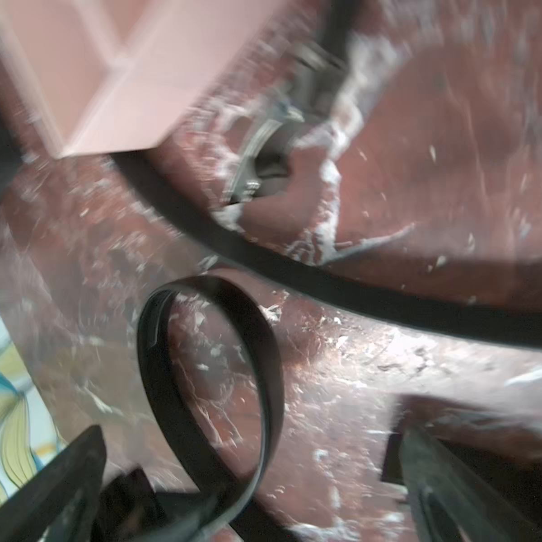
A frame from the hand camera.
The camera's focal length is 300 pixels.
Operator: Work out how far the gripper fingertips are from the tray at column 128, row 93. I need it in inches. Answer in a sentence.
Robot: The fingertips are 6.1 inches from the tray at column 128, row 93.
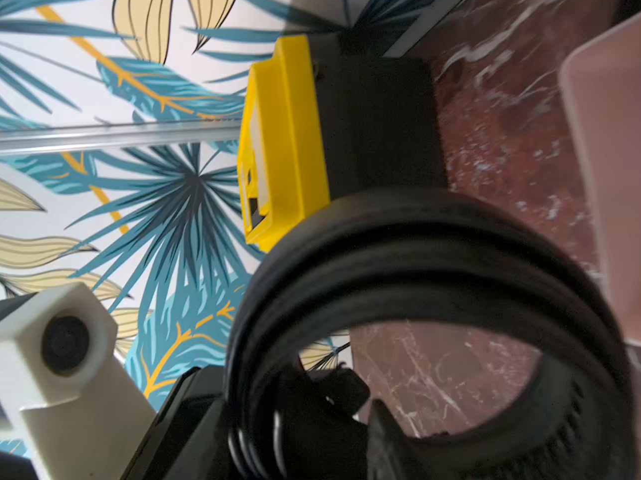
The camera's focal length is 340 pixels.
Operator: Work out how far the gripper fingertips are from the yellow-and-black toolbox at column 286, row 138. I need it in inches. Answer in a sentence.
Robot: The fingertips are 9.1 inches from the yellow-and-black toolbox at column 286, row 138.
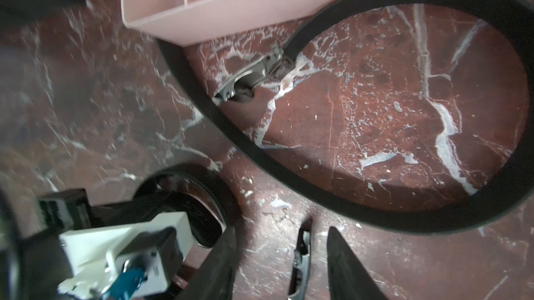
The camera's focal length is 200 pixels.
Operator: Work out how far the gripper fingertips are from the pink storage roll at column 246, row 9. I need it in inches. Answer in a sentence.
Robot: The fingertips are 6.7 inches from the pink storage roll at column 246, row 9.
